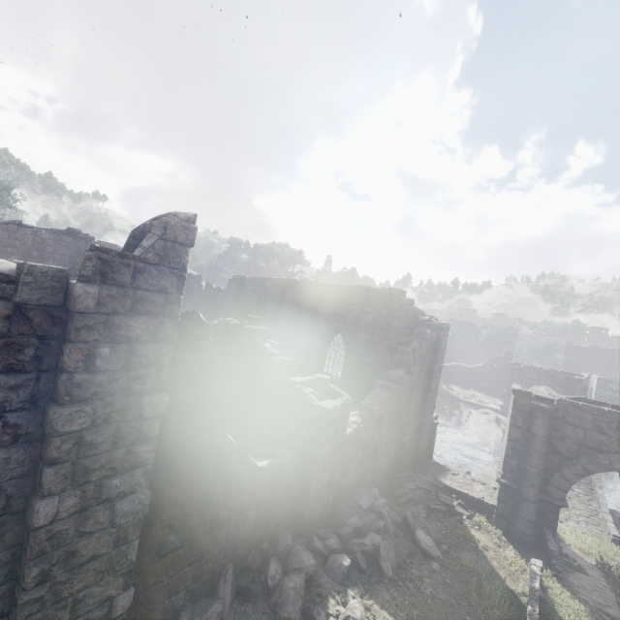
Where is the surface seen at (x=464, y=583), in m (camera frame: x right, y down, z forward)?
(4.19, 7.42, 8.41)

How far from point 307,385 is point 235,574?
176 inches

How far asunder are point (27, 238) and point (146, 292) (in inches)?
795

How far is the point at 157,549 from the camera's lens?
511 cm

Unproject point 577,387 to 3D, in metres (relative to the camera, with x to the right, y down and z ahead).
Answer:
(30.05, 8.75, 34.78)

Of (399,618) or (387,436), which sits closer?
(399,618)

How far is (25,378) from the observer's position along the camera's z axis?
11.6 feet

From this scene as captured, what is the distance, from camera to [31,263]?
3426 millimetres

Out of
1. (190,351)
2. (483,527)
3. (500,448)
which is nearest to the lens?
(190,351)

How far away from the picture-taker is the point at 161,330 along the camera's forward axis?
441cm

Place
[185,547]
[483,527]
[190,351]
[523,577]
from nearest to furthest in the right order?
[190,351], [185,547], [523,577], [483,527]

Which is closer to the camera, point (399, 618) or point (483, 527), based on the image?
point (399, 618)

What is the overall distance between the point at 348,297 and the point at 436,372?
6.67m

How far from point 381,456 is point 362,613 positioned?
5897 millimetres

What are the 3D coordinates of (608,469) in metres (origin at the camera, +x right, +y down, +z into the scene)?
(10.55, 5.63, 10.95)

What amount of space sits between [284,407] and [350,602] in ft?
15.3

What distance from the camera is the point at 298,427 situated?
827cm

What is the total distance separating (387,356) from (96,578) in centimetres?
1514

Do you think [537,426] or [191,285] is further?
[191,285]

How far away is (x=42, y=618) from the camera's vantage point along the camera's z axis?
369 centimetres

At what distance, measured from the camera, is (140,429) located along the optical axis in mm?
4348

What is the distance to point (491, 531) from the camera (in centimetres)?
1186

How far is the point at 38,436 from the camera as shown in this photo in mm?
3686
